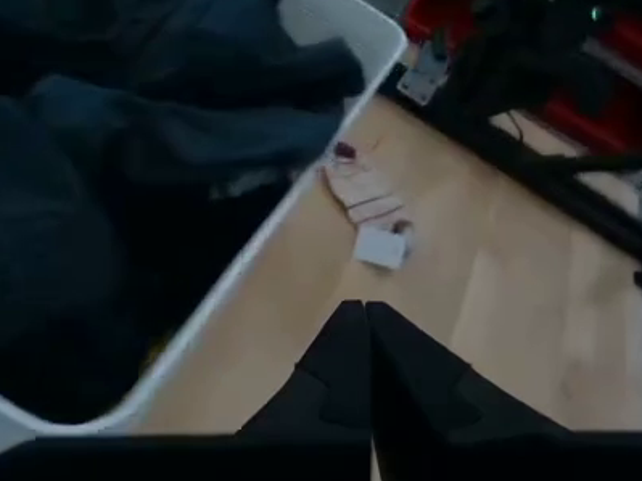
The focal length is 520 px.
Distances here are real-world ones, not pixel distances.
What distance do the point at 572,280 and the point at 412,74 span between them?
369 mm

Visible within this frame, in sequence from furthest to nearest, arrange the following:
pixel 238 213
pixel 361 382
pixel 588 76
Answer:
pixel 588 76, pixel 238 213, pixel 361 382

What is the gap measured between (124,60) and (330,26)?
219 millimetres

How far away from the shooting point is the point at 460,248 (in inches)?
24.43

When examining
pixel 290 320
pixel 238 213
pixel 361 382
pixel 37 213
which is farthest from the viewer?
pixel 290 320

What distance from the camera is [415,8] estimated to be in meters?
2.014

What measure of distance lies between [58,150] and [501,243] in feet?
1.809

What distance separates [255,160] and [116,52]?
0.375 feet

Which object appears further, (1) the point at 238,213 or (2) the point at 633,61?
(2) the point at 633,61

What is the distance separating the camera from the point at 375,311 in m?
0.100

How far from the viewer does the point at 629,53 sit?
1816 mm

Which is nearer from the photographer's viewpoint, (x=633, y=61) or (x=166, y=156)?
(x=166, y=156)

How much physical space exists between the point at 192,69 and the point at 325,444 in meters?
0.278

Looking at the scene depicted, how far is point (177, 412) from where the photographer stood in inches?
15.27

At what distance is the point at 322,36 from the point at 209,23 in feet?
0.611

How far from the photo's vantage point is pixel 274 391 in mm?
428

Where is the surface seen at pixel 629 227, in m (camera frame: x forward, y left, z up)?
(0.771, -0.461, 0.019)

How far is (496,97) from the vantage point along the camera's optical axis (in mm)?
471

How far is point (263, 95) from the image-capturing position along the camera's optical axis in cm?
28.8

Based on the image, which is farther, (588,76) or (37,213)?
(588,76)

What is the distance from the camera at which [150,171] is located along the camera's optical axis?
0.770ft

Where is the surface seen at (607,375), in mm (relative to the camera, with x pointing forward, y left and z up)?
(591, -327, -154)

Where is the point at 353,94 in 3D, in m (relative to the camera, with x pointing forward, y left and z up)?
(0.325, -0.020, 0.092)
